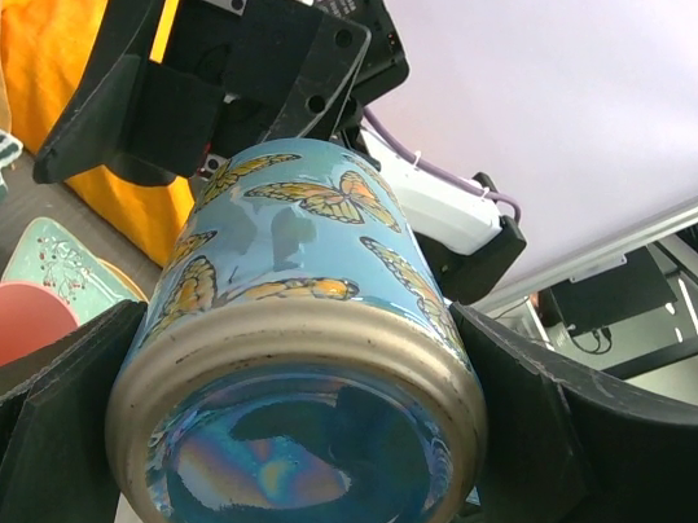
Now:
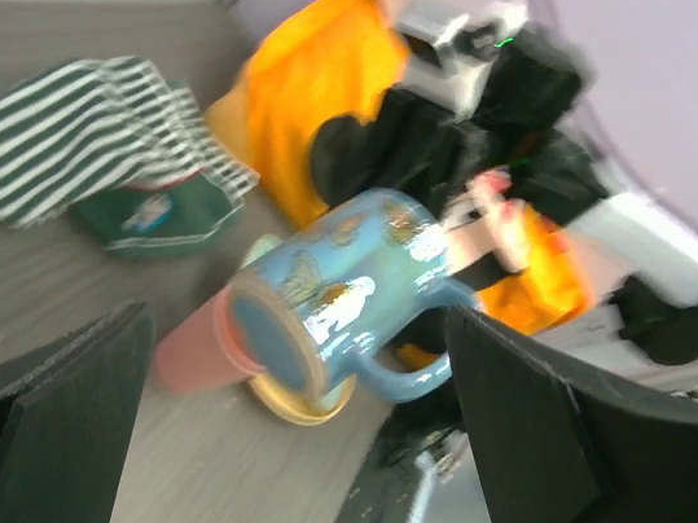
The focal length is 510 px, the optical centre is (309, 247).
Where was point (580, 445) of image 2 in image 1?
on the gripper
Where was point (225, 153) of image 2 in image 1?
out of view
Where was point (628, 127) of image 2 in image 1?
[419, 86]
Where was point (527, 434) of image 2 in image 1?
on the gripper
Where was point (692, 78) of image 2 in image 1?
[468, 41]
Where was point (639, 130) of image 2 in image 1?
[427, 89]
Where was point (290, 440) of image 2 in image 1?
hidden
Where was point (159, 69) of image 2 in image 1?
out of view
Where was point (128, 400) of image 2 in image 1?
on the gripper
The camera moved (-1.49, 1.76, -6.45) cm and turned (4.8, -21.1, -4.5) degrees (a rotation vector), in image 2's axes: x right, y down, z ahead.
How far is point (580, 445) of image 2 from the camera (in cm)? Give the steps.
Same point in image 1: it moves with the camera, so can't triangulate
Depth by eye ~ 7.7 cm
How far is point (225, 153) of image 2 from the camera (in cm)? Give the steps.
Same point in image 1: out of view, so can't triangulate
Depth by eye ~ 70.0 cm
